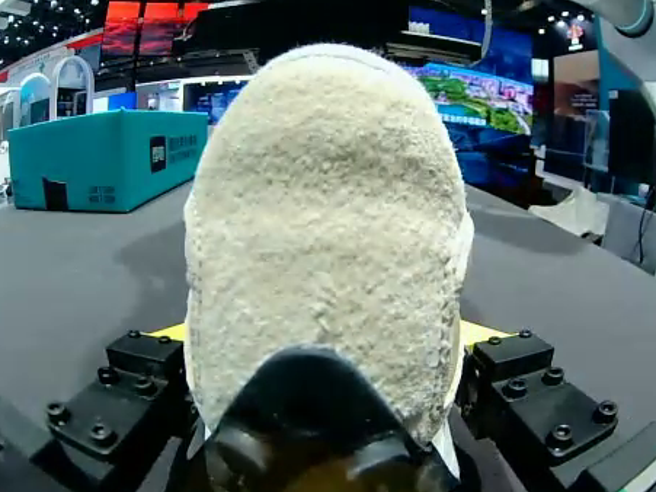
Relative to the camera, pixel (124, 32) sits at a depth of 3.61 m.
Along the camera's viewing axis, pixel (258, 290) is 0.05 m out.
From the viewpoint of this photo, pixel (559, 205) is 1.61 m away.
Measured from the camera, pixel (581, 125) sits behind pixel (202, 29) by 3.11 m.
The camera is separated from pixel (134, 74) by 3.99 m.
